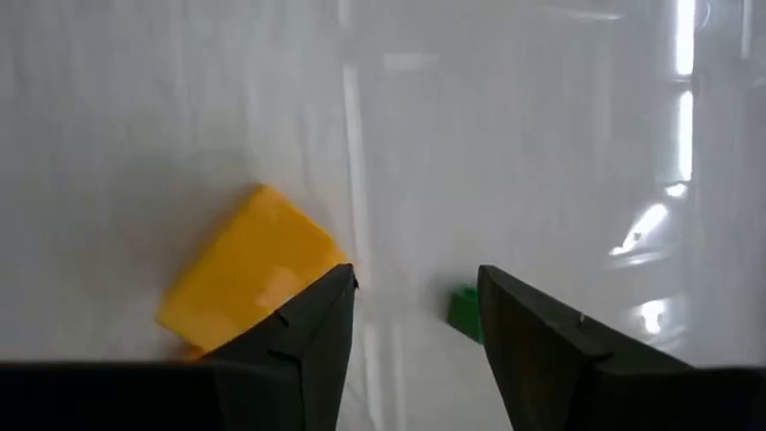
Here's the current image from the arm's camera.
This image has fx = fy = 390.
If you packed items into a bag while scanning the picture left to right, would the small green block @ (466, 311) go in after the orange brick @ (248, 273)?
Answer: Yes.
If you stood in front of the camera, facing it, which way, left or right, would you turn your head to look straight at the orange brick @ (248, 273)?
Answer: Right.
